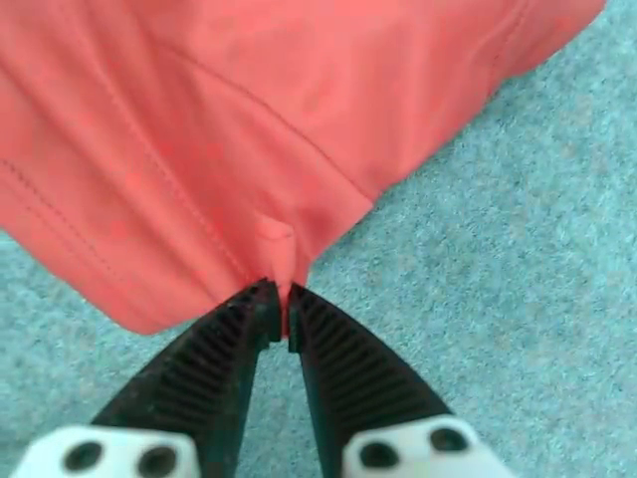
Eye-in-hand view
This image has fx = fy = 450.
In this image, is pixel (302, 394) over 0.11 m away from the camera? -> yes
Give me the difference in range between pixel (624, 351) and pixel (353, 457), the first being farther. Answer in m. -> My estimate is 0.178 m.
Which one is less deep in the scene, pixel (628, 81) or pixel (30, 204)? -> Pixel (30, 204).
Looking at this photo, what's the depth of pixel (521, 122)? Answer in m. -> Somewhere near 0.194 m.
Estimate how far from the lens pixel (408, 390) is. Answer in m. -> It's roughly 0.091 m from the lens.
